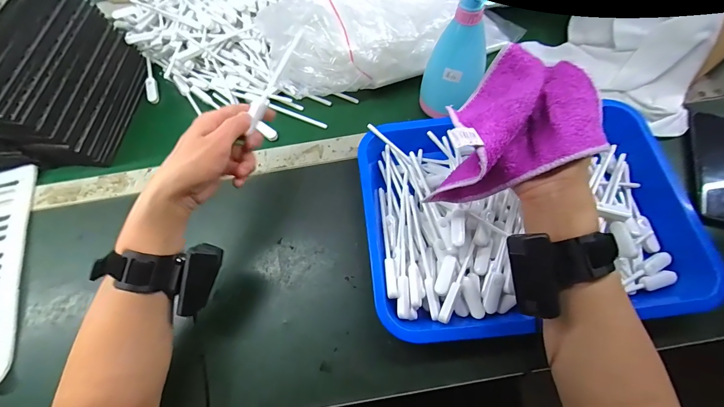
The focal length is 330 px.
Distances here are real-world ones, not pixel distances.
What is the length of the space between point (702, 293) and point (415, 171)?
0.32 m

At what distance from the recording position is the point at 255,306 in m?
0.40

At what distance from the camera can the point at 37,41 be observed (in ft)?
1.27

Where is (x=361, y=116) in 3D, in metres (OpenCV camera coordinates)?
(0.000, -0.138, 0.516)

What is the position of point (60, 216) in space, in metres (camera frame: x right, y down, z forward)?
(-0.420, 0.019, 0.456)

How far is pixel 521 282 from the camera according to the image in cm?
27.9

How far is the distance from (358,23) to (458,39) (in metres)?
0.13

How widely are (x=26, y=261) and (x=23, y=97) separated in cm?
20.9

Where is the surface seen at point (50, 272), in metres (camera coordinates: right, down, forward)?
(-0.406, 0.089, 0.425)

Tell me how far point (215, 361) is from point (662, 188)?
55.9 centimetres

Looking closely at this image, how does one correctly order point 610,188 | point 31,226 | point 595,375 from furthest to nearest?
point 31,226, point 610,188, point 595,375

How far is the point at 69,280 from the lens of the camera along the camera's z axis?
0.42 meters

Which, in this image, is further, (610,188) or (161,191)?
(610,188)

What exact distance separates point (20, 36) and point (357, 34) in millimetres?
389

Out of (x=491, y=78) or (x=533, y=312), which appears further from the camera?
(x=491, y=78)

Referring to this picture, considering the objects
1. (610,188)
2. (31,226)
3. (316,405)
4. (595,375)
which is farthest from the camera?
(31,226)

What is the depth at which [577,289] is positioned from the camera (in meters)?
0.28

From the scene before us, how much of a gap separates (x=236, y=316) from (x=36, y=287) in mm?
263

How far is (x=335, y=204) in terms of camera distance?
0.46 m

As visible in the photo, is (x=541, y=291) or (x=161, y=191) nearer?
(x=541, y=291)

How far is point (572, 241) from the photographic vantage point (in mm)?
283

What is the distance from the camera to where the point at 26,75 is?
379 mm

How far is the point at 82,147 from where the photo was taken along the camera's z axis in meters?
0.44
